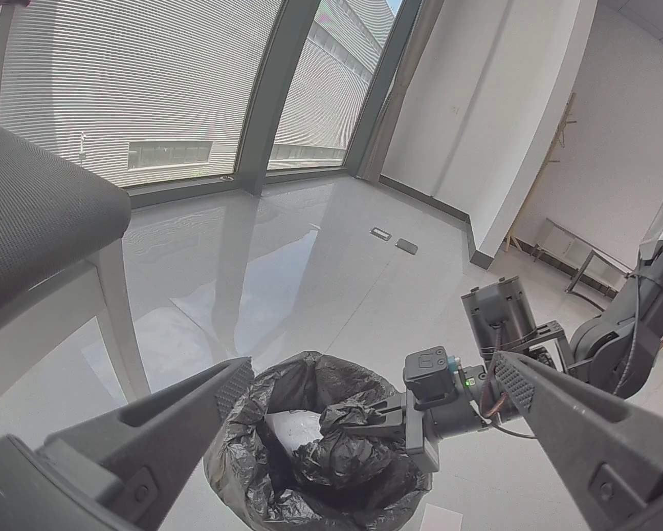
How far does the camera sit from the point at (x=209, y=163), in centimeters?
Approximately 119.9 centimeters
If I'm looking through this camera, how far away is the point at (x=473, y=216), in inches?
Approximately 87.0 inches
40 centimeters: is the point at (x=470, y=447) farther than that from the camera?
Yep
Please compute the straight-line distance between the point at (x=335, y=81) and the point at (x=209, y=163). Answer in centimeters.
Approximately 117.6 centimeters
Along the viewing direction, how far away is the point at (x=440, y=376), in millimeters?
Approximately 190 millimeters
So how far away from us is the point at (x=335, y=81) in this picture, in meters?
Approximately 1.685 meters
